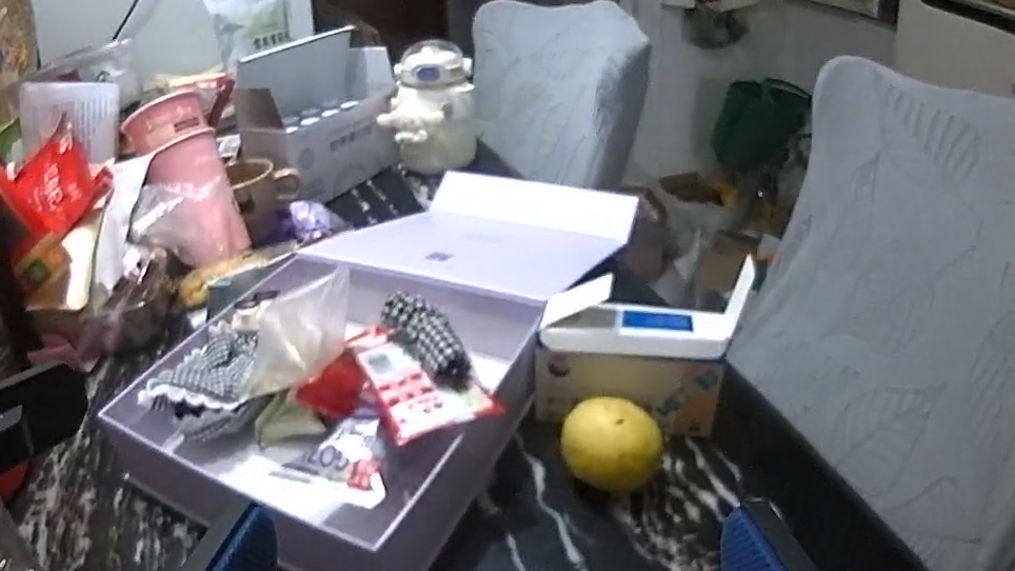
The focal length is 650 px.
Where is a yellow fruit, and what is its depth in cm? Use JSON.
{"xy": [611, 442], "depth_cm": 34.3}
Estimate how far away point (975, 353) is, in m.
0.464
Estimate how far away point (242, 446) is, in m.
0.404
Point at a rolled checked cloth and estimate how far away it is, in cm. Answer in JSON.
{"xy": [424, 330], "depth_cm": 37.6}
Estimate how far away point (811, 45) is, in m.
1.990
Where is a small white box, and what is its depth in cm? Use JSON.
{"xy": [635, 361], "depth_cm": 38.3}
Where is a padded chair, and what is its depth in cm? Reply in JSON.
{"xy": [956, 346], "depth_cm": 48.1}
